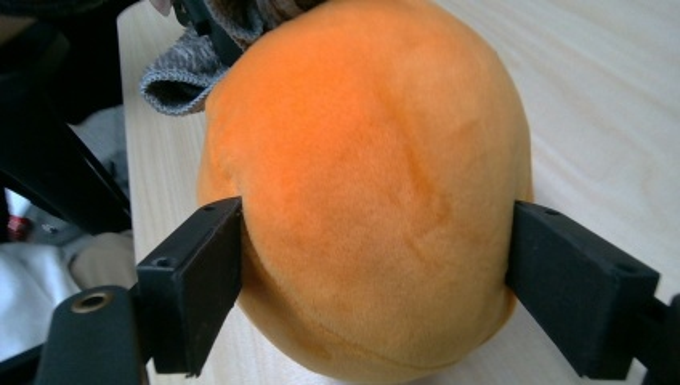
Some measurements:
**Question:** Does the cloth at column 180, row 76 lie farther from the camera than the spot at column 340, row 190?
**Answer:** yes

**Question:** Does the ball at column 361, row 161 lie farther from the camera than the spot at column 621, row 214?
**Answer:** no

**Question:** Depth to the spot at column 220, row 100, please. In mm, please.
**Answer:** 97 mm, roughly.

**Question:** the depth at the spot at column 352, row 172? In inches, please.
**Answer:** Roughly 3.3 in from the viewpoint.

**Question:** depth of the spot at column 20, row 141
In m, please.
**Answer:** Around 0.355 m.

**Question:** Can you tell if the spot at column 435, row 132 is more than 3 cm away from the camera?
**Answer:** yes

